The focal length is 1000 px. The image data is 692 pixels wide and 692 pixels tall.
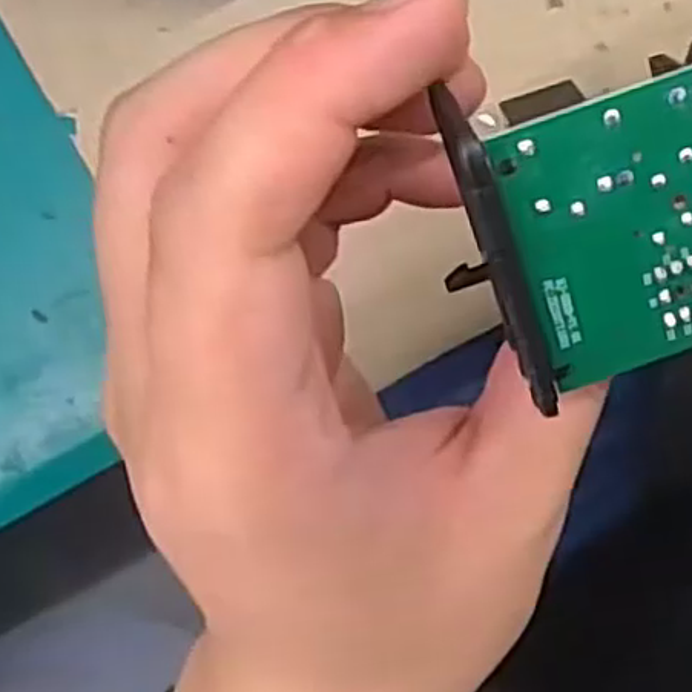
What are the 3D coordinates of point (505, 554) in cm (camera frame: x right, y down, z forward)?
(3.0, 3.8, 18.4)

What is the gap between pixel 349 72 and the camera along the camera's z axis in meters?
0.13

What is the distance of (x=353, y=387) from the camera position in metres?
0.23

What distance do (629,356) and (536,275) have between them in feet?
0.08

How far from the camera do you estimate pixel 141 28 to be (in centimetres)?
31.0

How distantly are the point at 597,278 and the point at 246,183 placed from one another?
56 millimetres

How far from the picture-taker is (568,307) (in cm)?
15.5

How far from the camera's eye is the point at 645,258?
0.15 meters

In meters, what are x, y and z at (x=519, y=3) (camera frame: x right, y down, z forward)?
(0.051, -0.099, 0.278)

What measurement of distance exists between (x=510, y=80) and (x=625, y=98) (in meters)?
0.15

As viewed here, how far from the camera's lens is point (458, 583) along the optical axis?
7.09 inches

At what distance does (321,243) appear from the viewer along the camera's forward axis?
0.21 m

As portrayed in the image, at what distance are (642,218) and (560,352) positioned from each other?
0.086ft

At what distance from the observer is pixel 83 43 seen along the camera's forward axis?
0.31 m

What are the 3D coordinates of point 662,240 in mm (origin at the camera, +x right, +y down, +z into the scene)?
(50, -17, 150)

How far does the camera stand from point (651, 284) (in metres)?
0.15

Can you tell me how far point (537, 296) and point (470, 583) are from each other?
2.28 inches

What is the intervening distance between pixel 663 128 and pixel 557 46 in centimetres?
15.2
